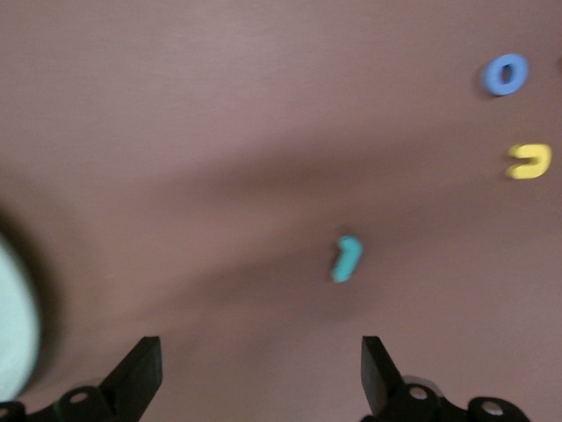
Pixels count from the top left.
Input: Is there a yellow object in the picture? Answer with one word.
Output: Yes
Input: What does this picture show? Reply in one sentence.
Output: Two black gripper fingers are above a brownish surface with a blue ring-shaped piece, a yellow curved piece, a teal piece shaped like a number one, and part of a pale rounded object at the left edge.
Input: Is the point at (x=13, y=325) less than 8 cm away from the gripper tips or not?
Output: No.
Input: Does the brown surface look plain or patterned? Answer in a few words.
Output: Plain, with soft shadows
